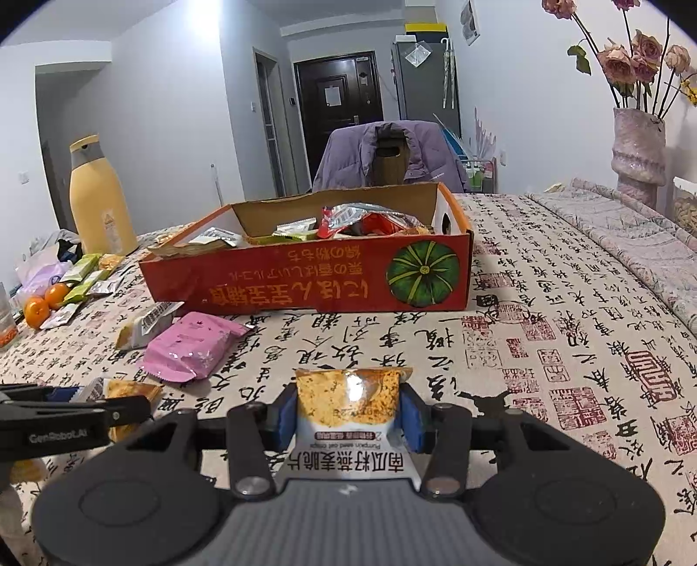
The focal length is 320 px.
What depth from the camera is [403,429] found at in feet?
0.359

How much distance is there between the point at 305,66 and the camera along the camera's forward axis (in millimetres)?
3608

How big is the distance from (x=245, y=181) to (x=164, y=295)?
2.729 metres

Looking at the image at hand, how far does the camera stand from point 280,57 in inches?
127.50

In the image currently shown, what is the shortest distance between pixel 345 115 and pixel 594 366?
4.773m

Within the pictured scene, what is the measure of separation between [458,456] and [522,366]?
0.164 m

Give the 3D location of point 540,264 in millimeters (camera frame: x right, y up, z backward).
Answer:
(221, 59, -325)

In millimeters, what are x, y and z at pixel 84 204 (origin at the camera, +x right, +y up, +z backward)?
(-579, 242, -501)

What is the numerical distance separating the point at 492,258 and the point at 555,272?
0.254ft

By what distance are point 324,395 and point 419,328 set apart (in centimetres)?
15.2

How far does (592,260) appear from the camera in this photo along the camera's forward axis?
1.064 feet

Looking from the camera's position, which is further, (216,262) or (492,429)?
(216,262)

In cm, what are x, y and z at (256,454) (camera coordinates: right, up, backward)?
(-2.1, -3.2, -6.7)

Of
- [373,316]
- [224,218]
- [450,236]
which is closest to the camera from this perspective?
[450,236]

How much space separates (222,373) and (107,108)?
12.302ft

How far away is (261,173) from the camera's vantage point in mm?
2995

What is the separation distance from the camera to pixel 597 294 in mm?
259

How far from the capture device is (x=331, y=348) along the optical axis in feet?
0.809

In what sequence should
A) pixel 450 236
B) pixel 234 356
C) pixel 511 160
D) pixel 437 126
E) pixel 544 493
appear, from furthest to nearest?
pixel 511 160
pixel 437 126
pixel 234 356
pixel 450 236
pixel 544 493

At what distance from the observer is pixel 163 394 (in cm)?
21.8

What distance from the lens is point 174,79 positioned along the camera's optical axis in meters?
2.022

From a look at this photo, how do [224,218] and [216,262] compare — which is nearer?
[216,262]

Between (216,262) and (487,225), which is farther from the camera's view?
(487,225)
